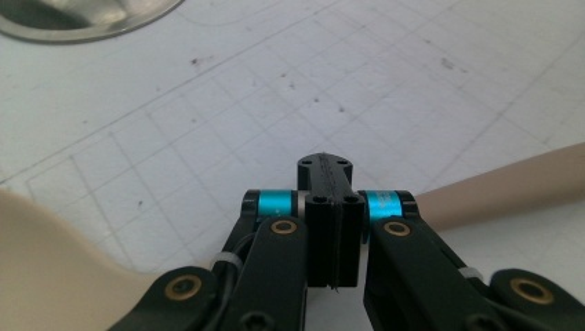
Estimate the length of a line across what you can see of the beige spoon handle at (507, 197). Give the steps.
True size ≈ 2.1 cm
Edge pixels: (499, 169), (512, 214)
Size in pixels = √((512 - 499)² + (214 - 169)²) = 47 px
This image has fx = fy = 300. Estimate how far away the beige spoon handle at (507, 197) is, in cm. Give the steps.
Distance = focal length · true size / size in pixels = 300 · 2.1 / 47 = 13.4 cm
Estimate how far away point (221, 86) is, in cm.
16.1
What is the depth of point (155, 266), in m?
0.112
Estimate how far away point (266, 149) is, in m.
0.140
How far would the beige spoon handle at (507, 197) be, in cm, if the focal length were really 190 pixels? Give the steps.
Distance = focal length · true size / size in pixels = 190 · 2.1 / 47 = 8.5 cm
